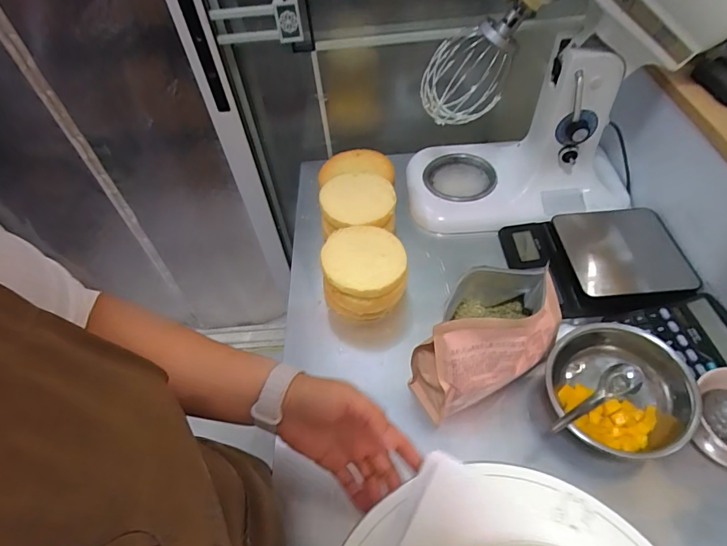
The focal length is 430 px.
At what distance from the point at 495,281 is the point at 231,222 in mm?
940

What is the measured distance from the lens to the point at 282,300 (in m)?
1.455

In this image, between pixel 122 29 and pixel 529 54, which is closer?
pixel 529 54

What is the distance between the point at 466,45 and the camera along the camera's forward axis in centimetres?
60.5

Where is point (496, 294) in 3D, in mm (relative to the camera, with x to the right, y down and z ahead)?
(168, 27, 545)

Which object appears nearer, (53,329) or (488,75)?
(53,329)

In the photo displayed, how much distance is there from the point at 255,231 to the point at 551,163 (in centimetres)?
85.0

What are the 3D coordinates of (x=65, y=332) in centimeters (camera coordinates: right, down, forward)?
(-15.9, 3.2, 22.9)

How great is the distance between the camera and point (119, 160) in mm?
1144

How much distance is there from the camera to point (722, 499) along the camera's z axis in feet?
1.661

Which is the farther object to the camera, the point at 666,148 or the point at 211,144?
the point at 211,144

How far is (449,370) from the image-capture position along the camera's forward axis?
0.488m

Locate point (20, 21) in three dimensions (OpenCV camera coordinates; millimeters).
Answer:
(-691, -505, 867)

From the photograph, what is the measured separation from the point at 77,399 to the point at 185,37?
79.6cm

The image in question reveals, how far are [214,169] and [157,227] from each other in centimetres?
29.0

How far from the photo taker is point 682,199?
69.7cm

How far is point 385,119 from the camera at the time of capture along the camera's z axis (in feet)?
4.274

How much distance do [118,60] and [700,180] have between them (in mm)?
1197

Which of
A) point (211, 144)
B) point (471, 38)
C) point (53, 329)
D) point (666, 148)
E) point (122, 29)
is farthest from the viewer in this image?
point (211, 144)

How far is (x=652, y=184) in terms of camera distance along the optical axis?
0.725 m

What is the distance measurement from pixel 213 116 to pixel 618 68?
0.734m

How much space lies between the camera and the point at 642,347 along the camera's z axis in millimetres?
562

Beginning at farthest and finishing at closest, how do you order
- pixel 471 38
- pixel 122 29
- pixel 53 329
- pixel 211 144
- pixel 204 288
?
pixel 204 288
pixel 211 144
pixel 122 29
pixel 471 38
pixel 53 329
